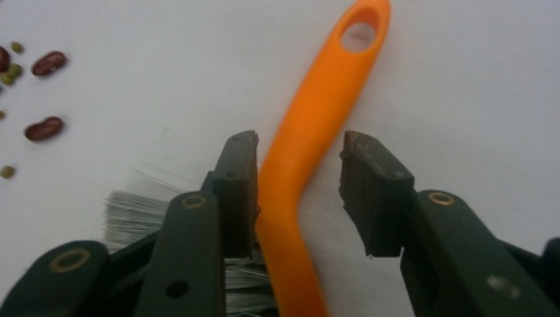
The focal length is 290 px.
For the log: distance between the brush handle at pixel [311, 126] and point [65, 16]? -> approximately 0.143 m
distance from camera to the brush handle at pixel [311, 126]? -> approximately 0.117 m
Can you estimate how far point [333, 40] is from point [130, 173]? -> approximately 0.108 m
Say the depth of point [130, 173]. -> approximately 0.129 m
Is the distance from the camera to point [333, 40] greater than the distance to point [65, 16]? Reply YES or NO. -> NO
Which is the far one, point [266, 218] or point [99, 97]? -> point [99, 97]
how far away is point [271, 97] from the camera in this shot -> approximately 0.135 m
